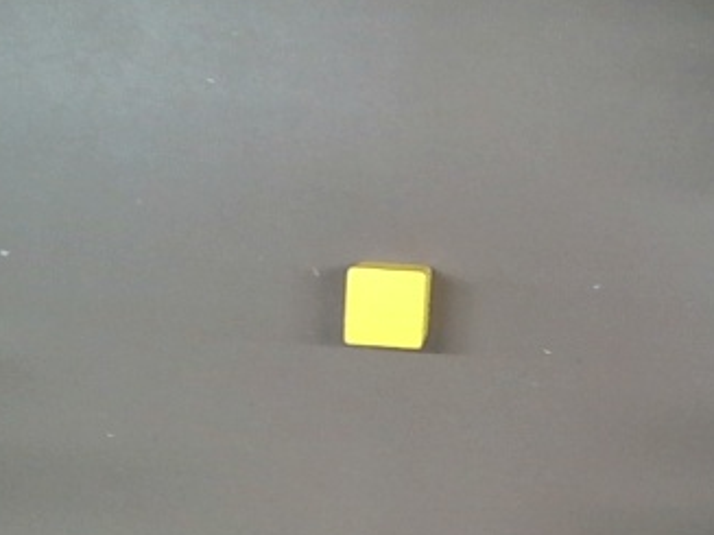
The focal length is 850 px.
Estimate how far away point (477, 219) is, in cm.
56.8
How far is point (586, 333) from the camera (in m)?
0.580
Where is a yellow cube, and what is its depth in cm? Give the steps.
Pixel: (387, 293)
Opposite edges: (345, 303), (428, 308)
Size in the image = sqrt((428 - 345)^2 + (308 - 303)^2) = 83 px
Physical size ≈ 5.2 cm
Depth = focal length * physical size / size in the image = 850 * 5.2 / 83 = 53.3 cm
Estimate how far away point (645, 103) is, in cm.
54.8
